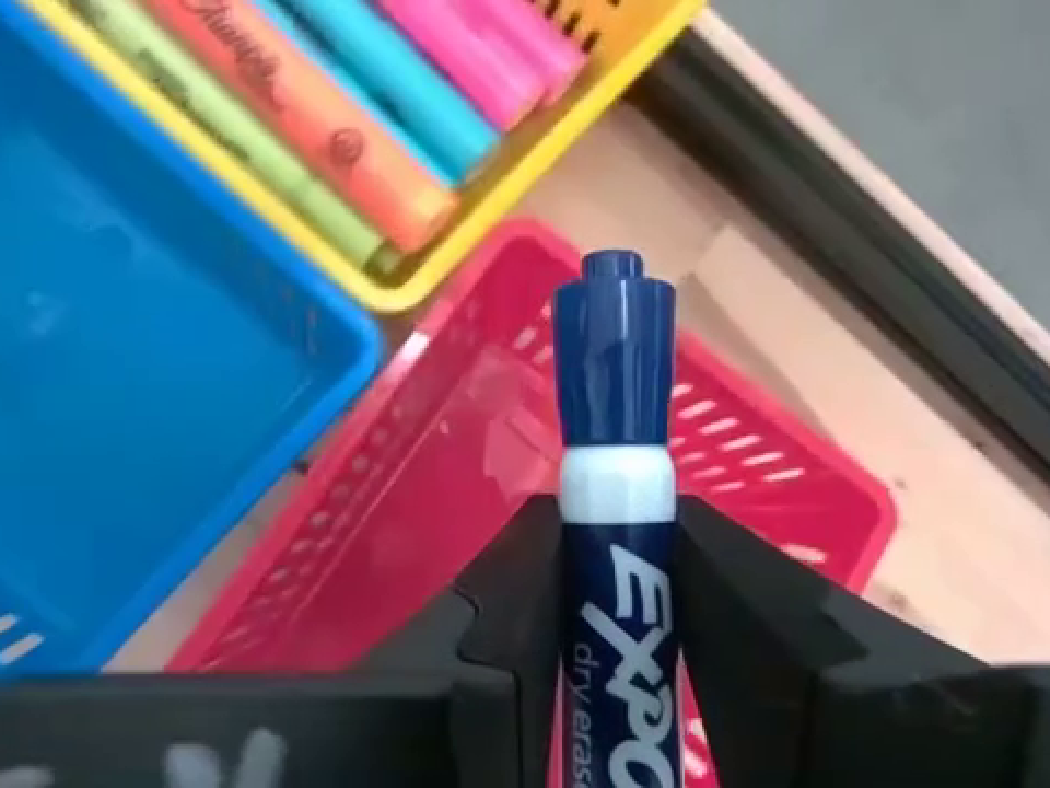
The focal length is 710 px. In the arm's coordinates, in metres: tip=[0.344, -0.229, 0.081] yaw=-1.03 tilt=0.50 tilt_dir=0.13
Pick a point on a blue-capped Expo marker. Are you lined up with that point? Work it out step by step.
Blue-capped Expo marker: pixel (609, 416)
Going straight down, the gripper lands at: (617, 518)
Gap right in the picture ≈ -0.007 m
Gap up in the picture ≈ 0.014 m
Picture right, in the arm's axes = (cos(yaw), sin(yaw)) = (cos(-1.03), sin(-1.03)) = (0.515, -0.857)
Picture up, in the arm's axes = (-sin(yaw), cos(yaw)) = (0.857, 0.515)
Move = gap right × picture right + gap up × picture up = -0.007 × (0.515, -0.857) + 0.014 × (0.857, 0.515) = (0.008, 0.013) m
Goal = tip + move = (0.344, -0.229) + (0.008, 0.013) = (0.352, -0.216) m
Length of the move = √(0.008² + 0.013²) = 0.015 m
Lined up (within 0.02 m)? 0.015 < 0.02, so yes
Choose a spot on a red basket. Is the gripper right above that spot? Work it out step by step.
Red basket: pixel (764, 473)
Going straight down, the gripper lands at: (617, 518)
Gap right in the picture ≈ 0.060 m
Gap up in the picture ≈ 0.006 m
Picture right, in the arm's axes = (cos(yaw), sin(yaw)) = (cos(-1.03), sin(-1.03)) = (0.515, -0.857)
Picture up, in the arm's axes = (-sin(yaw), cos(yaw)) = (0.857, 0.515)
Move = gap right × picture right + gap up × picture up = 0.060 × (0.515, -0.857) + 0.006 × (0.857, 0.515) = (0.036, -0.048) m
Goal = tip + move = (0.344, -0.229) + (0.036, -0.048) = (0.380, -0.277) m
Length of the move = √(0.036² + (-0.048)²) = 0.060 m
Lined up (within 0.02 m)? 0.060 ≥ 0.02, so no
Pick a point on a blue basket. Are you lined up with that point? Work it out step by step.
Blue basket: pixel (42, 375)
Going straight down, the gripper lands at: (617, 518)
Gap right in the picture ≈ -0.121 m
Gap up in the picture ≈ 0.030 m
Picture right, in the arm's axes = (cos(yaw), sin(yaw)) = (cos(-1.03), sin(-1.03)) = (0.515, -0.857)
Picture up, in the arm's axes = (-sin(yaw), cos(yaw)) = (0.857, 0.515)
Move = gap right × picture right + gap up × picture up = -0.121 × (0.515, -0.857) + 0.030 × (0.857, 0.515) = (-0.037, 0.119) m
Goal = tip + move = (0.344, -0.229) + (-0.037, 0.119) = (0.307, -0.110) m
Length of the move = √((-0.037)² + 0.119²) = 0.125 m
Lined up (within 0.02 m)? 0.125 ≥ 0.02, so no
